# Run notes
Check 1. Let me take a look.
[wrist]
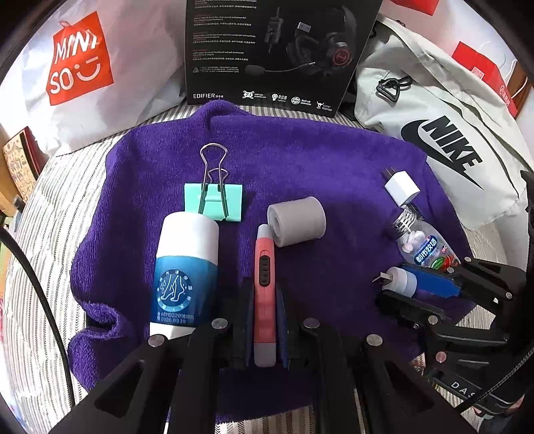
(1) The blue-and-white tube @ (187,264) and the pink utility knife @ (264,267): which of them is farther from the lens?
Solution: pink utility knife
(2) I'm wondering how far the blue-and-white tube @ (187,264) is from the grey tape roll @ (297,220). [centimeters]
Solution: 6.9
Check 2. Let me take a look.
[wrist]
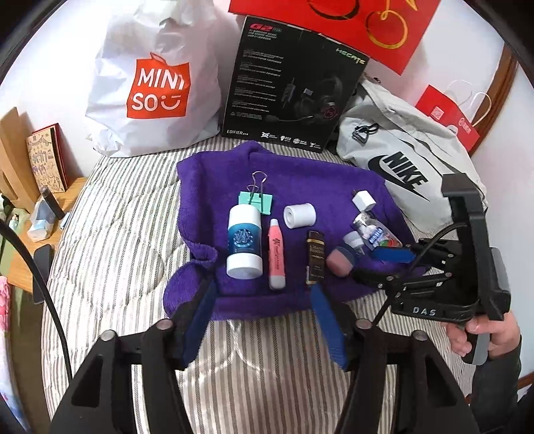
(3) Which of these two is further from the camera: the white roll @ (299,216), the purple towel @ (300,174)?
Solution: purple towel
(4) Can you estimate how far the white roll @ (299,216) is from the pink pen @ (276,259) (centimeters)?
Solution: 6.2
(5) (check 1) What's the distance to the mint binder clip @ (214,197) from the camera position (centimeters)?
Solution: 13.6
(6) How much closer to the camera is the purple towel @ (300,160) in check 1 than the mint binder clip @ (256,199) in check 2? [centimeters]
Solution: 7.1
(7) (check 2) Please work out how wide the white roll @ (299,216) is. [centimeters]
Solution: 2.8
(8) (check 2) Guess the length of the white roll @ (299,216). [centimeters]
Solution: 4.3
